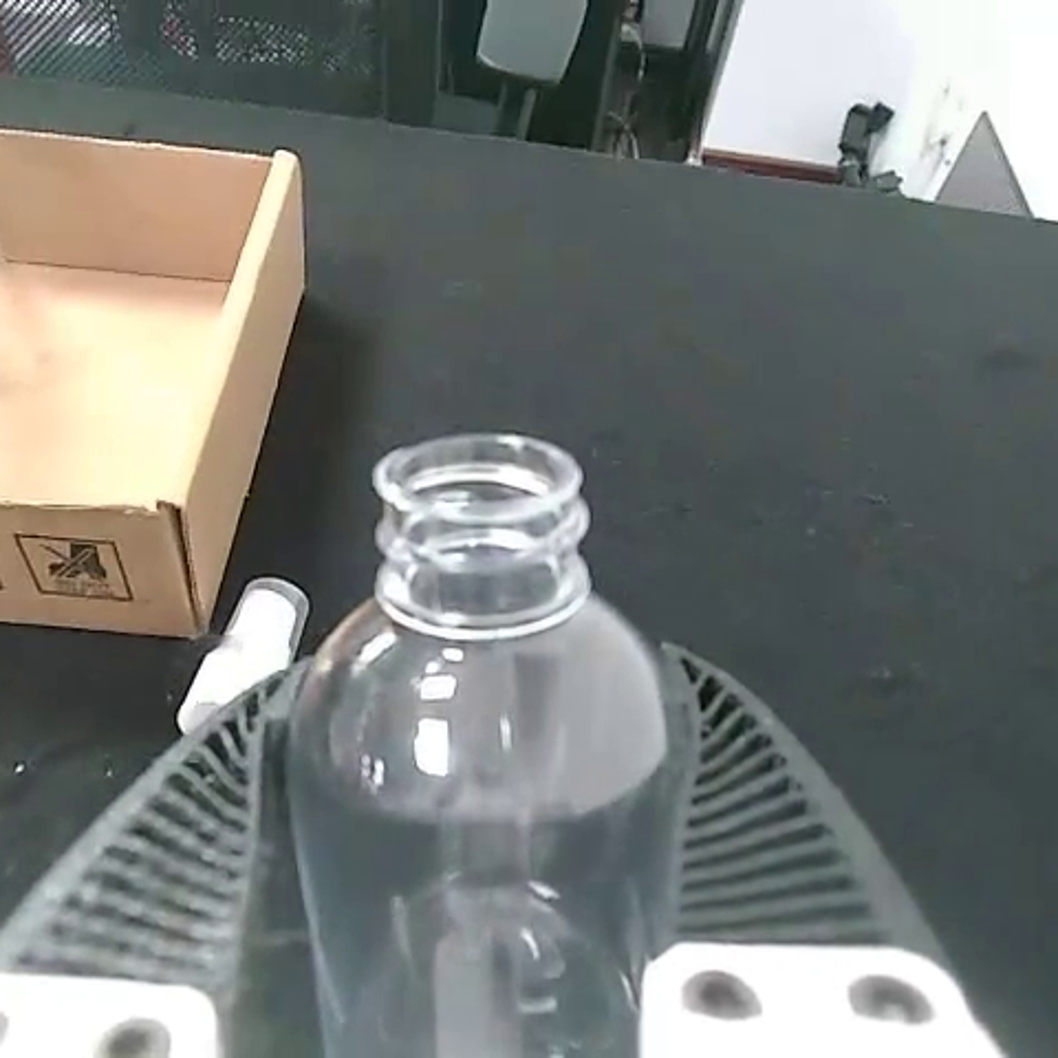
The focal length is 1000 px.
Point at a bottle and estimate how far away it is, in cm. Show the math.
Pixel: (483, 772)
Edges: (289, 746), (673, 746)
Span in pixels = 673 − 289 = 384 px
True span ≈ 4.0 cm
Depth = focal length × true span ÷ span in pixels = 1000 × 4.0 ÷ 384 = 10.4 cm
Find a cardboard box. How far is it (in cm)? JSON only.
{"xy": [76, 505], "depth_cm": 21.3}
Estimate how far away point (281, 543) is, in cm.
27.0
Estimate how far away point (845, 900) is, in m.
0.09
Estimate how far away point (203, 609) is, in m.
0.24
